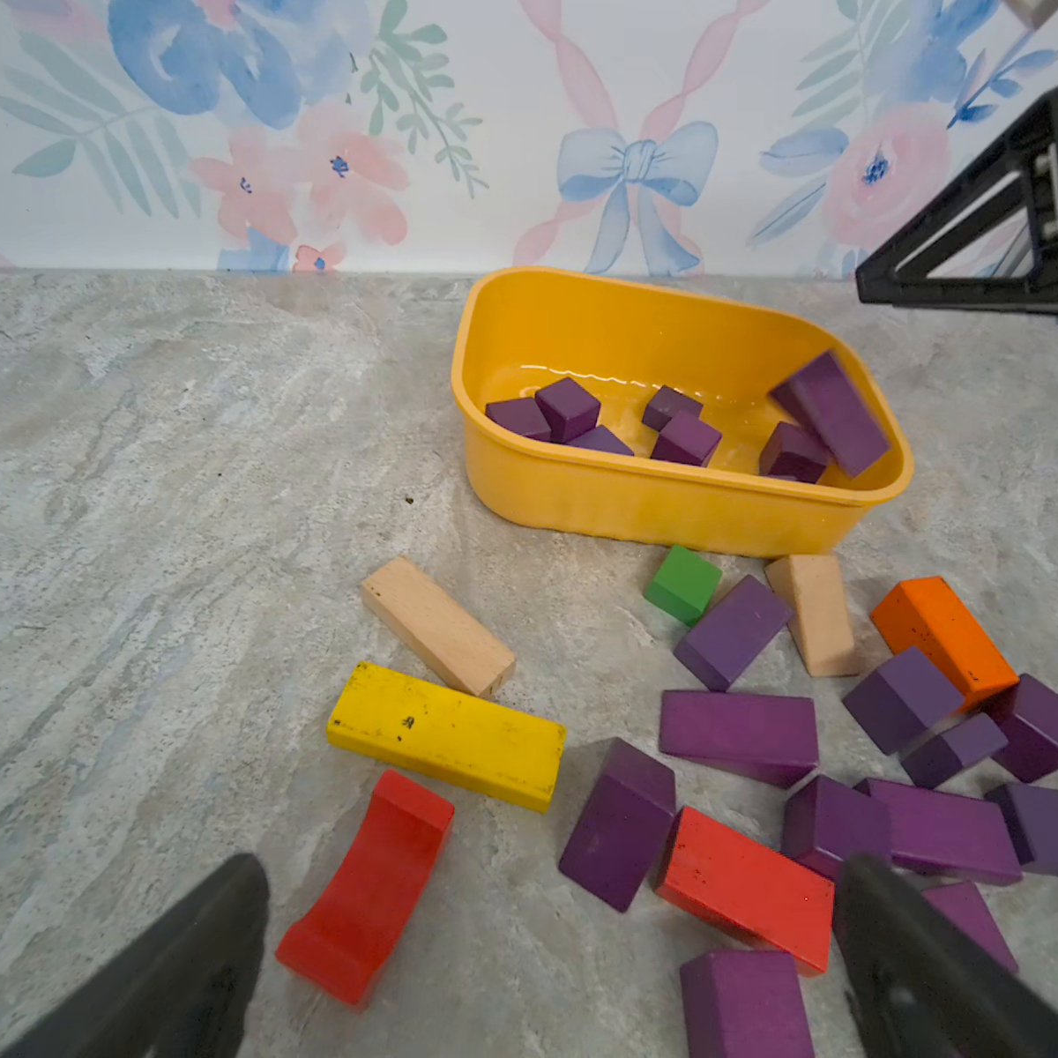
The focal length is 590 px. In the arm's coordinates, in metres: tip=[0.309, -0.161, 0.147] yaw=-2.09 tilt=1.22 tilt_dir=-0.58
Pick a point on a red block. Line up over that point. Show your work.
Red block: at (341, 942)
Where the gripper would land: (490, 1000)
Offset right in the picture ≈ -0.047 m
Offset up in the picture ≈ 0.010 m
Picture right, in the arm's axes = (cos(yaw), sin(yaw)) = (cos(-2.09), sin(-2.09)) = (-0.496, -0.868)
Picture up, in the arm's axes = (-sin(yaw), cos(yaw)) = (0.868, -0.496)
Move = offset right * picture right + offset up * picture up = -0.047 * (-0.496, -0.868) + 0.010 * (0.868, -0.496) = (0.032, 0.036) m
Goal = tip + move = (0.309, -0.161) + (0.032, 0.036) = (0.341, -0.125) m
Length of the move = sqrt(0.032^2 + 0.036^2) = 0.048 m
Already lined up (within 0.02 m)? 0.048 >= 0.02, so no
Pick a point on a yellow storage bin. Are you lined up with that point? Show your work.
Yellow storage bin: at (629, 339)
Where the gripper would land: (490, 1000)
Offset right in the picture ≈ 0.064 m
Offset up in the picture ≈ 0.329 m
Picture right, in the arm's axes = (cos(yaw), sin(yaw)) = (cos(-2.09), sin(-2.09)) = (-0.496, -0.868)
Picture up, in the arm's axes = (-sin(yaw), cos(yaw)) = (0.868, -0.496)
Move = offset right * picture right + offset up * picture up = 0.064 * (-0.496, -0.868) + 0.329 * (0.868, -0.496) = (0.254, -0.219) m
Goal = tip + move = (0.309, -0.161) + (0.254, -0.219) = (0.563, -0.380) m
Length of the move = sqrt(0.254^2 + (-0.219)^2) = 0.335 m
Lined up (within 0.02 m)? 0.335 >= 0.02, so no
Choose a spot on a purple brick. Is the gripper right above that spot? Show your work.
Purple brick: at (747, 619)
Where the gripper would land: (490, 1000)
Offset right in the picture ≈ 0.113 m
Offset up in the picture ≈ 0.142 m
Picture right, in the arm's axes = (cos(yaw), sin(yaw)) = (cos(-2.09), sin(-2.09)) = (-0.496, -0.868)
Picture up, in the arm's axes = (-sin(yaw), cos(yaw)) = (0.868, -0.496)
Move = offset right * picture right + offset up * picture up = 0.113 * (-0.496, -0.868) + 0.142 * (0.868, -0.496) = (0.067, -0.169) m
Goal = tip + move = (0.309, -0.161) + (0.067, -0.169) = (0.376, -0.330) m
Length of the move = sqrt(0.067^2 + (-0.169)^2) = 0.182 m
Lined up (within 0.02 m)? 0.182 >= 0.02, so no
